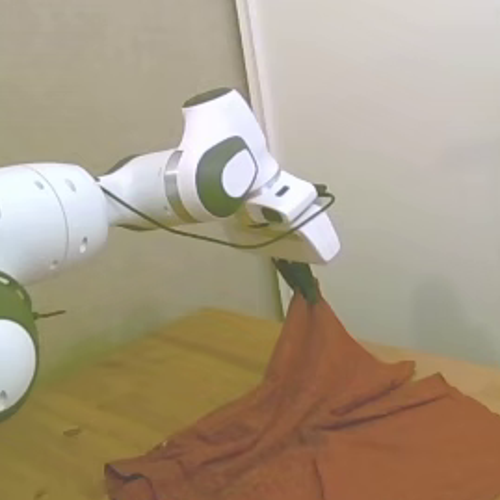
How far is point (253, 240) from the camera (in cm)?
104.4
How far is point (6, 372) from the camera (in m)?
0.53
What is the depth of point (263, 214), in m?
0.95
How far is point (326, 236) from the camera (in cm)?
95.1
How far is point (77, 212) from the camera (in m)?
0.66
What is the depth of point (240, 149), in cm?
87.5
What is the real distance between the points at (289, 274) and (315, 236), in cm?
13.5
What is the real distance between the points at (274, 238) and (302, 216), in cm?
8.1
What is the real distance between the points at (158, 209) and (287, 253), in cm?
20.5
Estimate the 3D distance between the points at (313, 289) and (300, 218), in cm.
16.4
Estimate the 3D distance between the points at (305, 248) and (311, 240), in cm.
3.1
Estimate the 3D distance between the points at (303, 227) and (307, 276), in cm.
13.6
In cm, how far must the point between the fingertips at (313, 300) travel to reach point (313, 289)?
2.6
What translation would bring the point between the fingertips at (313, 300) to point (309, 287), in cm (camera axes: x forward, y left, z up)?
-2.6, 0.5, 2.1
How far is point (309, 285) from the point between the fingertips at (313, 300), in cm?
3.7
